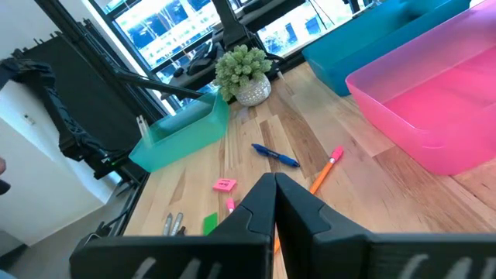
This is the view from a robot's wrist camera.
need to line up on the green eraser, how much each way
left by 7.5 cm; down by 18.8 cm
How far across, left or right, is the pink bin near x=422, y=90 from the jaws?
right by 23.3 cm
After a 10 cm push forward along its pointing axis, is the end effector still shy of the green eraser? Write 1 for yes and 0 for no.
1
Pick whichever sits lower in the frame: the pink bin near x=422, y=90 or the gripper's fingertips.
the gripper's fingertips
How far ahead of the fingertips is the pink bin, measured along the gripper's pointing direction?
26.8 cm
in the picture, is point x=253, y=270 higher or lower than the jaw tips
lower
